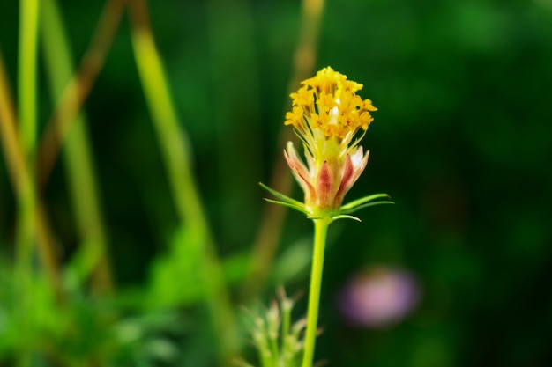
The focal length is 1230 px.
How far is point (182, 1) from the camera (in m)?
0.465
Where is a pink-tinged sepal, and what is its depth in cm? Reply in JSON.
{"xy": [299, 172], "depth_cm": 17.1}
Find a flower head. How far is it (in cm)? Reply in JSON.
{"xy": [328, 146], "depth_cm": 17.1}
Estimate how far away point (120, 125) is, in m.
0.445
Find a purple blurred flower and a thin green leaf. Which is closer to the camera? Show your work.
Purple blurred flower: pixel (379, 297), depth ≈ 43.2 cm
Thin green leaf: pixel (366, 206), depth ≈ 17.0 cm
Depths: 17.0 < 43.2
Closer: thin green leaf
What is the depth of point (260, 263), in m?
0.283
